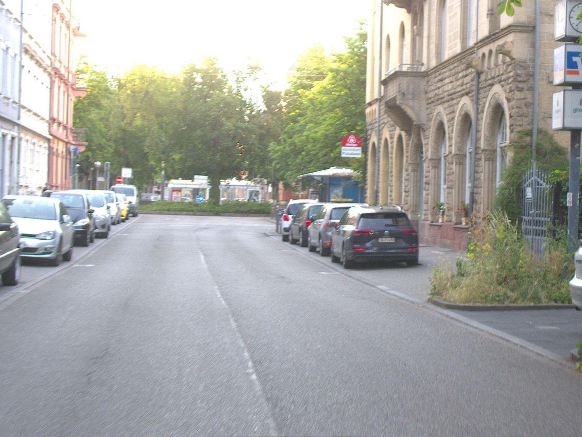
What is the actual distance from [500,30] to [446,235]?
26.5 feet

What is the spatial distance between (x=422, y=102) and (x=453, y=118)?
232 centimetres

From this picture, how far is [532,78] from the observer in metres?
28.6

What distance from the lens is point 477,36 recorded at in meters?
34.2

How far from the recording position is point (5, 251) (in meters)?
17.8

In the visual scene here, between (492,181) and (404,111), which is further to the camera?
(404,111)

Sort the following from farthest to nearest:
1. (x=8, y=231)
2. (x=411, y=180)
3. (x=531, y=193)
1. (x=411, y=180)
2. (x=531, y=193)
3. (x=8, y=231)

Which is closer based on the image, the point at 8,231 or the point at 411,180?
the point at 8,231

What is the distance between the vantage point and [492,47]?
1239 inches

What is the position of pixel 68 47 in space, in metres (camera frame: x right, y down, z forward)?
(-12.91, -9.87, 72.22)

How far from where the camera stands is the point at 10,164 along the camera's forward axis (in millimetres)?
50135

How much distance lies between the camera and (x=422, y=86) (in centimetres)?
3875

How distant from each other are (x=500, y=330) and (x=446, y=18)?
24007mm

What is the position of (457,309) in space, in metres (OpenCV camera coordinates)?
(2.40, 1.31, 18.06)

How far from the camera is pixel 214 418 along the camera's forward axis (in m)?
8.53

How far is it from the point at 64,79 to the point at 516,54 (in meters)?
46.0

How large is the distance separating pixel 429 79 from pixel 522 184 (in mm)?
11087

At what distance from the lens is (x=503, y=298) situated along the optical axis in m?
18.3

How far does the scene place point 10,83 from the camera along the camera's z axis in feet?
164

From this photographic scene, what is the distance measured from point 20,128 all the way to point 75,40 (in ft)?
82.6

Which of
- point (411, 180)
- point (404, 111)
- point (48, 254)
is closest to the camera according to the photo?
point (48, 254)

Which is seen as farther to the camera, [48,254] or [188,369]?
[48,254]

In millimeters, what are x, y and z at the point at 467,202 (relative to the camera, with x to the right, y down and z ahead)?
(4896, -445, 34700)
